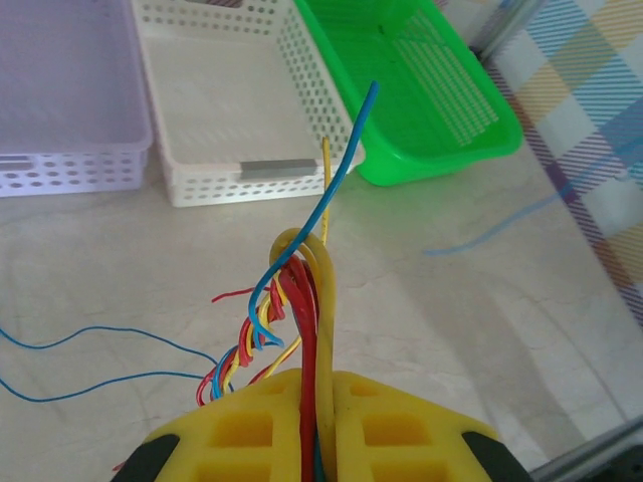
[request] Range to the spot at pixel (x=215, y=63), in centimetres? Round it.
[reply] Roughly 53 cm
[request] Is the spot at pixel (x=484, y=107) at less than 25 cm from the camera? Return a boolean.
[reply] False
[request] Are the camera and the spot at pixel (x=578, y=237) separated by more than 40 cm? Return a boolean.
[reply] True
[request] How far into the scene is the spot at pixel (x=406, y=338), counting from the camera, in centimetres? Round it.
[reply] Roughly 44 cm
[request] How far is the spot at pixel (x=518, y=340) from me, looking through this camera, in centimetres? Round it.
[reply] Roughly 50 cm
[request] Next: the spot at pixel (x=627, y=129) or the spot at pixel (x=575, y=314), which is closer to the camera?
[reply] The spot at pixel (x=575, y=314)
